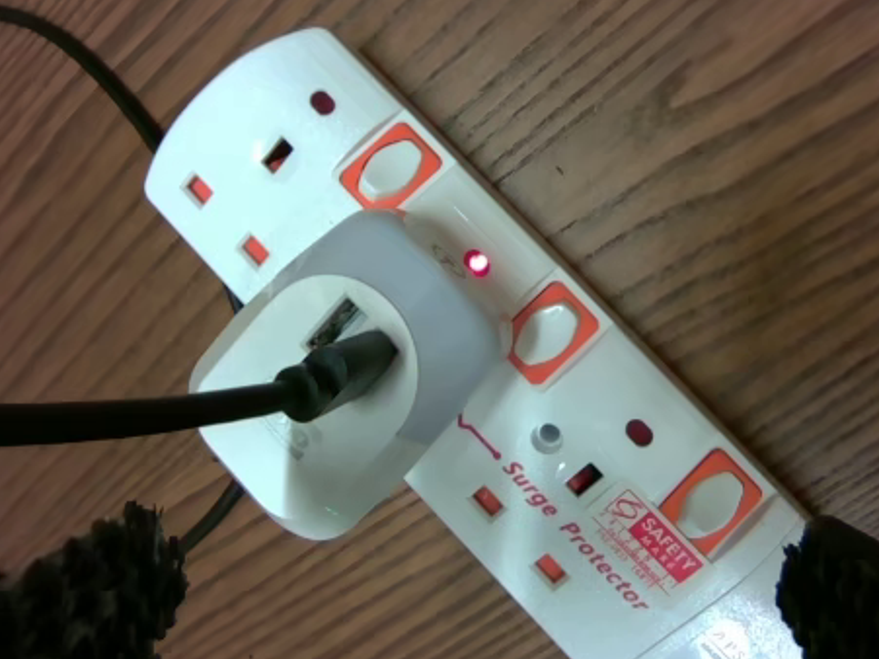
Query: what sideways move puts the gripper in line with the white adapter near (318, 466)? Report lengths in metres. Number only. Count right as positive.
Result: -0.034
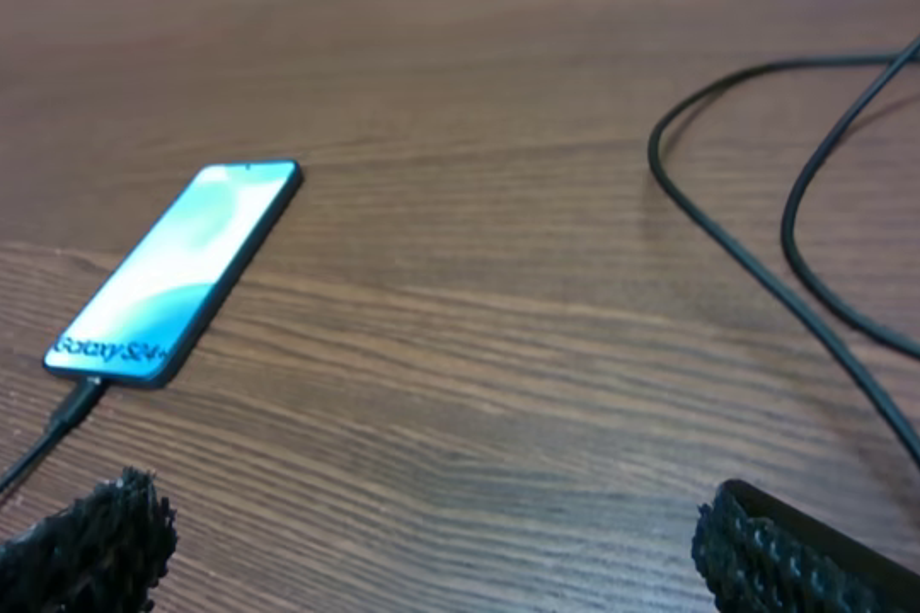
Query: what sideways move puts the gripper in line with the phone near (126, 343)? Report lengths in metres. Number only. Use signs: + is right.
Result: -0.148
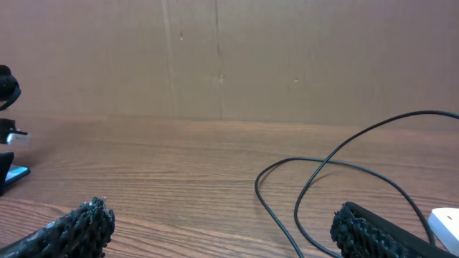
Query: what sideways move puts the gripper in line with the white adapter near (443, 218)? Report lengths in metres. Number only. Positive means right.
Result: 0.262
